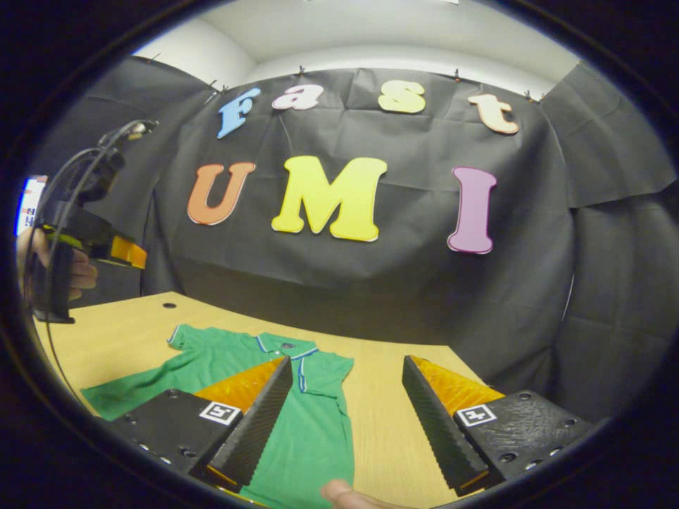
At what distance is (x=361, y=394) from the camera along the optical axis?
1.253 feet

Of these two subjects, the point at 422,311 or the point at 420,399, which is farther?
the point at 422,311

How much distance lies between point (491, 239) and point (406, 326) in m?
0.421

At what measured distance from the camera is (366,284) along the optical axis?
0.664 meters

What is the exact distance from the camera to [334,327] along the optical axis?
0.713 meters

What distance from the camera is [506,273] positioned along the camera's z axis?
56.1 cm

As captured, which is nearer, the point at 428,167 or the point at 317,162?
the point at 428,167

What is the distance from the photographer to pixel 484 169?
0.599 meters

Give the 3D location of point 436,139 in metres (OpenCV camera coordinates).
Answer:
(0.341, -0.476, 0.663)

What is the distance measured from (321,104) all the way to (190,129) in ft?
2.380

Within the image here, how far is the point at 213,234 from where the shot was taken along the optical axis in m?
0.743

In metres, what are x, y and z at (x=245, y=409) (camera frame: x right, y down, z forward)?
(-0.043, 0.077, 0.071)

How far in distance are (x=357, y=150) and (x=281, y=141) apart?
0.309 m

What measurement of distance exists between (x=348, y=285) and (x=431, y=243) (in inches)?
11.26

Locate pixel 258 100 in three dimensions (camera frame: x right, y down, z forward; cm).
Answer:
(-42.8, -89.9, 83.6)

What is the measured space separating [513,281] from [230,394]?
758mm

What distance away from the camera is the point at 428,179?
0.649 meters

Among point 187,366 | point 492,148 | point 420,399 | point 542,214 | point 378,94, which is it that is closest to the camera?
point 420,399

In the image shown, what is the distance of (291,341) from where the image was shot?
0.585 meters

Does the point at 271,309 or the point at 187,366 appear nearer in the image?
the point at 187,366

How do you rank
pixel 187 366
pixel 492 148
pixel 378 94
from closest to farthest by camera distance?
pixel 187 366
pixel 492 148
pixel 378 94

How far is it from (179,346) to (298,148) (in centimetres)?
81.7

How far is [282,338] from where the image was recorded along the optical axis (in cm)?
59.8
